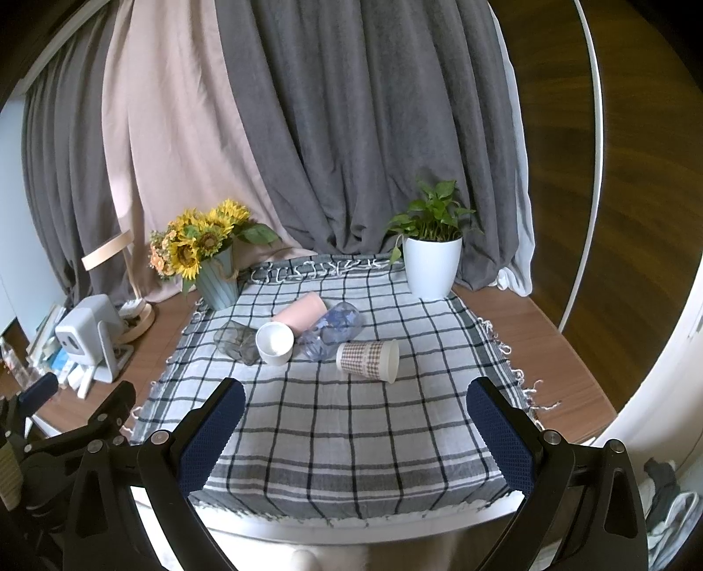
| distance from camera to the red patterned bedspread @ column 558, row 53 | Not visible. |
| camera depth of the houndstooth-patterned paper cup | 41.5 centimeters. |
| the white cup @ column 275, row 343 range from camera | 45.6 centimeters. |
